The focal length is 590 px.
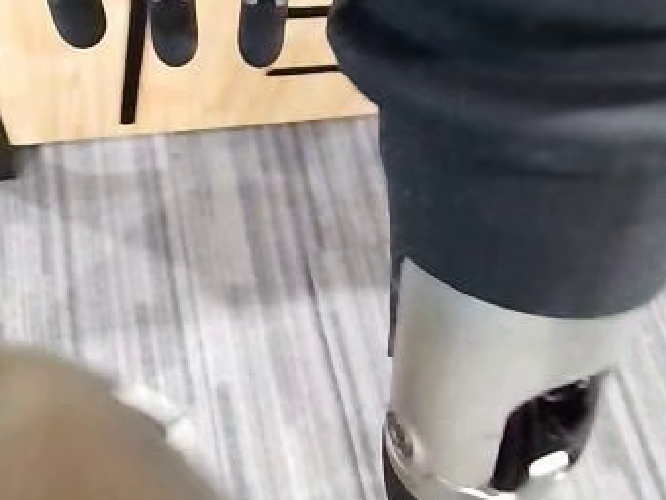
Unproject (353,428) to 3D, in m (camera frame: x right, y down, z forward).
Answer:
(0.018, 0.182, 0.641)

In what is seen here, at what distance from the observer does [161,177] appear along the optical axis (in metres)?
0.654

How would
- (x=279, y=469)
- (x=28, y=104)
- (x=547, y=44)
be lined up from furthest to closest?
(x=279, y=469) > (x=28, y=104) > (x=547, y=44)

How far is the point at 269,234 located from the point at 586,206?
61.5 centimetres

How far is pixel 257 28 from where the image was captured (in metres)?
0.160

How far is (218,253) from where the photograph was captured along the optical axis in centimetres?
65.1

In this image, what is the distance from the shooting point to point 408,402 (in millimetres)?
113

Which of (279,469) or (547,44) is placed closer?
(547,44)

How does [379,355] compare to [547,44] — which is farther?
[379,355]

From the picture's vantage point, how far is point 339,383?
2.132 feet

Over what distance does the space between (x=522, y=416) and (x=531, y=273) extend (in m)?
0.033

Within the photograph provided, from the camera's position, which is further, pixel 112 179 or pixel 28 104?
pixel 112 179

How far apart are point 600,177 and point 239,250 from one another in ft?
1.992

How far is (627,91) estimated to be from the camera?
0.065 meters

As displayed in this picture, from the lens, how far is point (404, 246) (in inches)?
3.50

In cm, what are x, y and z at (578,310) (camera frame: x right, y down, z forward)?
(3.1, 0.7, 8.4)

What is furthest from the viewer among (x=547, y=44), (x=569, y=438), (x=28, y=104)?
(x=28, y=104)

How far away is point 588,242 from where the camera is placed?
0.075 m

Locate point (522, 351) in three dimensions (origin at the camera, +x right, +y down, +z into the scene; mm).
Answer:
(26, 14, 91)

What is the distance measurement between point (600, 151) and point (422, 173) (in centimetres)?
2.0

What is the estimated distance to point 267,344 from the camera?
25.09 inches

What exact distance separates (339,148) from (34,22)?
42.6 centimetres

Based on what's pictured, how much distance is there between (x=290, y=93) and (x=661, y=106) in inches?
24.34
